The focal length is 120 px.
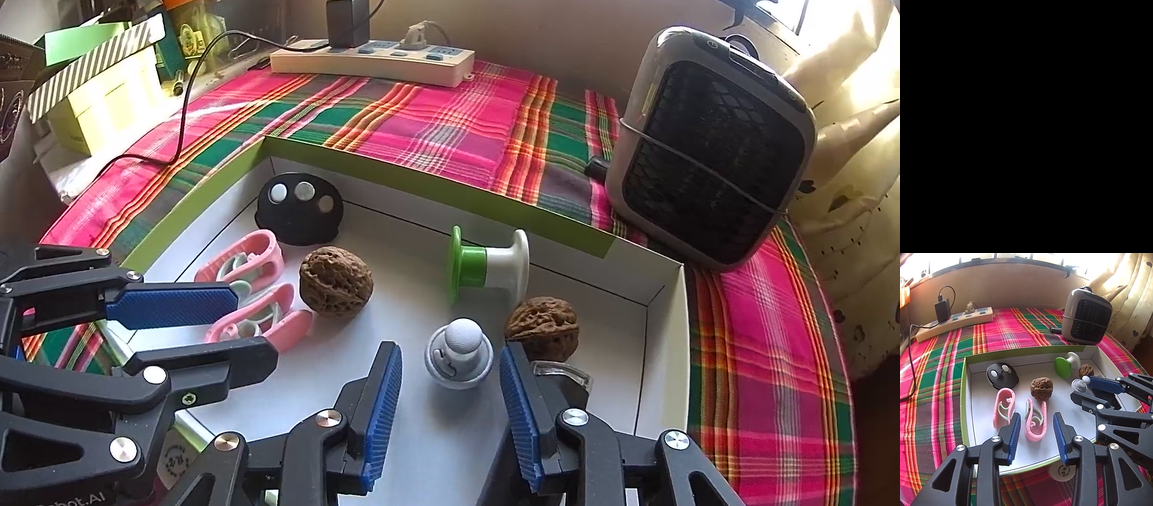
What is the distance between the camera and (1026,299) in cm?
42.2

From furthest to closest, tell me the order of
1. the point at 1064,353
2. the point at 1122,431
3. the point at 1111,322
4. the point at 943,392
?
the point at 1111,322 > the point at 1064,353 > the point at 943,392 > the point at 1122,431

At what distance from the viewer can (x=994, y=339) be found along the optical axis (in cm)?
24.1

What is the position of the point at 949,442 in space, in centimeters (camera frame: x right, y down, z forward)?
(-9.4, 7.3, 10.7)

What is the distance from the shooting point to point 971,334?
0.253 m

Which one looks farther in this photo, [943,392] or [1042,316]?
[1042,316]

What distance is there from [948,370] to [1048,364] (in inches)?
6.92

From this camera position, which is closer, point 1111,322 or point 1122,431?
point 1122,431

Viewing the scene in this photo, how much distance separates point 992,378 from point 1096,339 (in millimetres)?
255

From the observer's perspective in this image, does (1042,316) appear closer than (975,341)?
No

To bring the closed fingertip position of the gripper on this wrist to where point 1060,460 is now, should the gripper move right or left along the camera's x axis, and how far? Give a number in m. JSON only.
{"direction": "right", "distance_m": 0.021}

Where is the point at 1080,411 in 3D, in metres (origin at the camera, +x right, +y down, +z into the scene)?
(0.075, 0.044, 0.150)

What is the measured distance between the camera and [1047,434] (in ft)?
0.418

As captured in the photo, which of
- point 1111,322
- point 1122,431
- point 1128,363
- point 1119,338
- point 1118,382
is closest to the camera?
point 1122,431

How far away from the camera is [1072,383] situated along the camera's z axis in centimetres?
16.4

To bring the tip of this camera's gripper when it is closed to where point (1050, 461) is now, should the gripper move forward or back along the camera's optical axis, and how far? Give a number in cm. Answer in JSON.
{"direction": "back", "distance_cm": 4.9}

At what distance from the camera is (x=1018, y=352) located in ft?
0.560

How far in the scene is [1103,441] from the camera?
0.248 ft

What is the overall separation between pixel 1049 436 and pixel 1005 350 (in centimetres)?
12.4

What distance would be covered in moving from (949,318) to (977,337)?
15.1cm

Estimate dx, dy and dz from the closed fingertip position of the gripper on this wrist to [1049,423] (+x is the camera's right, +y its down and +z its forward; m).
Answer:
(0.017, 0.012, 0.008)

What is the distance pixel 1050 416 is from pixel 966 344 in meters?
0.218

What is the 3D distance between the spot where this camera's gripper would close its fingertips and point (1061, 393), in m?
0.059

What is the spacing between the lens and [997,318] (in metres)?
0.323

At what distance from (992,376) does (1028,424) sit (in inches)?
2.85

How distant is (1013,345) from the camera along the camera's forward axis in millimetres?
231

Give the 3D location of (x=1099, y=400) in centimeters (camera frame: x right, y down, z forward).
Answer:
(7.9, 2.2, 11.2)
